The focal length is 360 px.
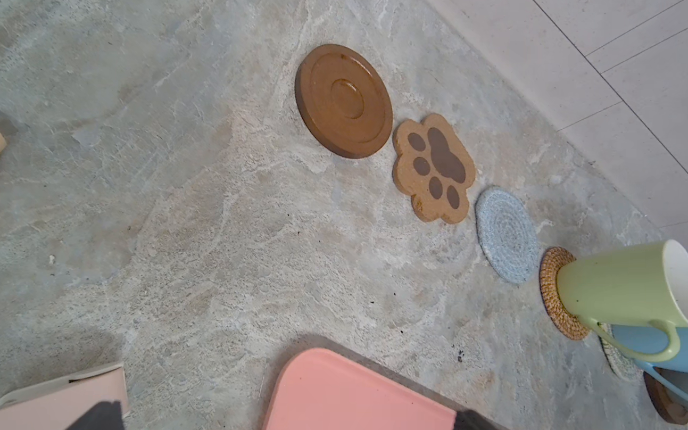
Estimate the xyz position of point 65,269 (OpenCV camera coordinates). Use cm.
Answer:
(-16.8, 3.1, 19.3)

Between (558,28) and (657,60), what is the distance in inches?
5.22

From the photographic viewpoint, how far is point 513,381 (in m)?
0.407

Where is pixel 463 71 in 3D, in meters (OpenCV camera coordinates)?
(0.152, -0.178, 0.498)

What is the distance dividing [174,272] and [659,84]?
0.669m

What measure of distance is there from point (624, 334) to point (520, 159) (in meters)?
0.240

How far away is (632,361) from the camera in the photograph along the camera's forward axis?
55.0 cm

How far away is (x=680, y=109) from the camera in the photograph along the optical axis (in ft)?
1.919

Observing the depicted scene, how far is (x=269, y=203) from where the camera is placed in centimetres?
28.4

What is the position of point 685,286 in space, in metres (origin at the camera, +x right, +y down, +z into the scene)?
(0.352, 0.069, 0.435)

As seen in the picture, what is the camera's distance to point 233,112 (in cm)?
28.4

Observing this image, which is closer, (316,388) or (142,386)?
(142,386)

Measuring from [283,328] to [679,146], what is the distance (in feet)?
2.266

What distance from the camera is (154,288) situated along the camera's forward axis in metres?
0.220

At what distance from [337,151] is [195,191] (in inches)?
5.44

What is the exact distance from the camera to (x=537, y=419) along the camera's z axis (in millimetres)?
415

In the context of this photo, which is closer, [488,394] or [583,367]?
[488,394]

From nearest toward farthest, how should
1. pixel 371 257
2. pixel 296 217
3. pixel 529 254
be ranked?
pixel 296 217 < pixel 371 257 < pixel 529 254

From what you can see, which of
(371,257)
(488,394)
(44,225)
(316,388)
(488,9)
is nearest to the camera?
(44,225)

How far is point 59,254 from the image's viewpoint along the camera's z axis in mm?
193

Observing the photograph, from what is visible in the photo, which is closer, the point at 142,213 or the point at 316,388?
the point at 142,213

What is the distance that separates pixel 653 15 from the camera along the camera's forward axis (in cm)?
49.3

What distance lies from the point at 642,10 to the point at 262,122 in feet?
1.625
